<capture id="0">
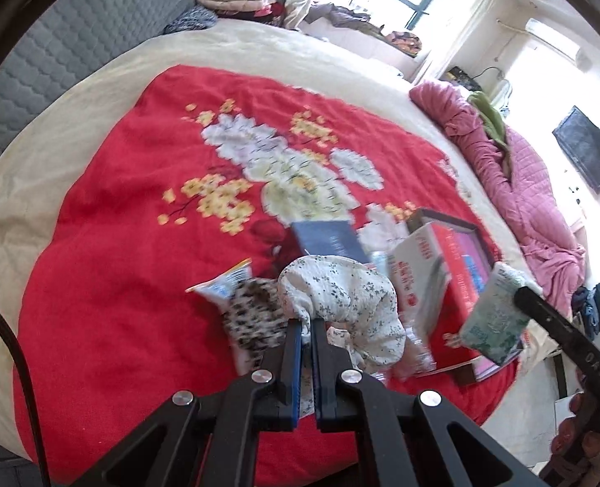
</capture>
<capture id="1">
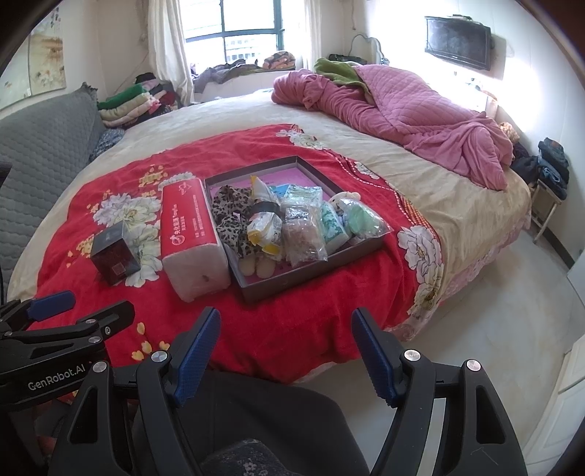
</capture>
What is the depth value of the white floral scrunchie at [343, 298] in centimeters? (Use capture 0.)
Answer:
~12.1 cm
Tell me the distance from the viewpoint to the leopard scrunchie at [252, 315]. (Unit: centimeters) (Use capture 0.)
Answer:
~20.3 cm
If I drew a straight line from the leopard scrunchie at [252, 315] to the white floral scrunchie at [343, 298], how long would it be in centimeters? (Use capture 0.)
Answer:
~10.7 cm
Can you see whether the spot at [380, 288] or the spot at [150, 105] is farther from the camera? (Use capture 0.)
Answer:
The spot at [150, 105]
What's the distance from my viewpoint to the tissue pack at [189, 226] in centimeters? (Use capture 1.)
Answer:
~25.9 cm
